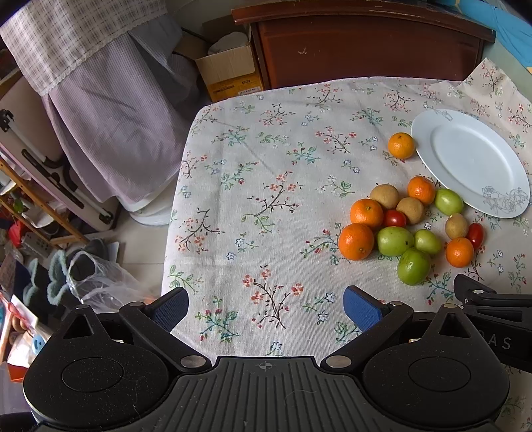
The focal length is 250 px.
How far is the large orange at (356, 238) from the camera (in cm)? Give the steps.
Real size ≈ 3.2 cm
Edge pixels: (356, 223), (356, 260)
Size in pixels = 260 − 223 = 37 px
Depth = focal length × real size ÷ size in pixels = 250 × 3.2 ÷ 37 = 21.6 cm
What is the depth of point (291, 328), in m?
0.19
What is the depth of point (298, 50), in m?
0.32
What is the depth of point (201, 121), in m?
0.37
